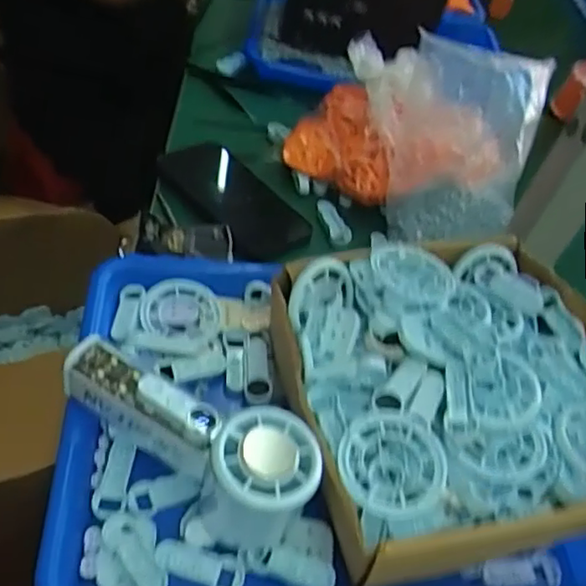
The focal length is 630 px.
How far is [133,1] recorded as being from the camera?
85.5 cm

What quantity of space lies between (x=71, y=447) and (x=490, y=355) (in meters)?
0.249

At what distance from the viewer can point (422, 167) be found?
21.71 inches

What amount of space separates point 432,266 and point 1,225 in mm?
542

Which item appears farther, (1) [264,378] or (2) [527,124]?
(2) [527,124]

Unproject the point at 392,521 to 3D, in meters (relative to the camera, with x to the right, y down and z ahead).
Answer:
(0.050, 0.116, 0.318)

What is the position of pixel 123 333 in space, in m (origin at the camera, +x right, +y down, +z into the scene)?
(-0.112, 0.027, 0.413)

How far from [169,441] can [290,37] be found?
1.853 ft

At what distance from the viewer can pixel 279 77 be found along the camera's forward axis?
0.684 meters

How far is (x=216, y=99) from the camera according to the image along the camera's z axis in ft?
2.181

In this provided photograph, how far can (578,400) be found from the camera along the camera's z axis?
0.390m

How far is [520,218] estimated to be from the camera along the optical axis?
501mm

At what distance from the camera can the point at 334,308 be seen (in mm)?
396

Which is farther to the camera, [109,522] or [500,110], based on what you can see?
[500,110]

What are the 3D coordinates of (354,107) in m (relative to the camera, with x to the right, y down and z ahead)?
(0.059, -0.178, 0.599)

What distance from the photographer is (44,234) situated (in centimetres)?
76.1

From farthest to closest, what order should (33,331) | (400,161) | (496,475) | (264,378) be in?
(33,331) → (400,161) → (264,378) → (496,475)

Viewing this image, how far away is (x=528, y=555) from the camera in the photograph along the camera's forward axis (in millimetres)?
383

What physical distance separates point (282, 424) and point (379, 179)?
0.280 m

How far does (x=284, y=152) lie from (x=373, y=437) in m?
0.316

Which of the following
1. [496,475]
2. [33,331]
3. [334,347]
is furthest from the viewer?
[33,331]

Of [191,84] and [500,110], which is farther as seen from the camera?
[191,84]

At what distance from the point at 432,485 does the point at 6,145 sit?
124.2 cm
